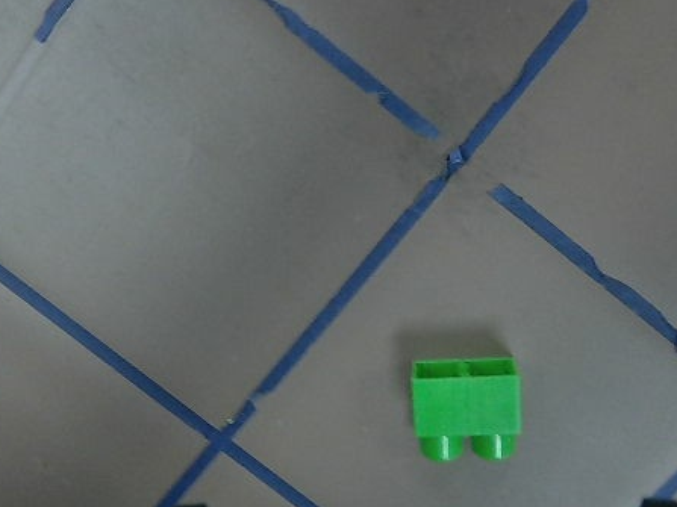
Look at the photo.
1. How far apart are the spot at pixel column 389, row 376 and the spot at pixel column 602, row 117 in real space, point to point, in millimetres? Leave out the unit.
200
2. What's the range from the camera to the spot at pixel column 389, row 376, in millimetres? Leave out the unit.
443
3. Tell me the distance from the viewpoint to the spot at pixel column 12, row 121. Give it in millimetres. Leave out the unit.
445
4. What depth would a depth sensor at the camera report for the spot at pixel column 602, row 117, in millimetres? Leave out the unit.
399
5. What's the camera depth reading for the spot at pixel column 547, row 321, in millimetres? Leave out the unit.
424
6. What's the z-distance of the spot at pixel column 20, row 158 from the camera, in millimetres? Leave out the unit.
449
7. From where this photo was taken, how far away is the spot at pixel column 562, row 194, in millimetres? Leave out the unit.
409
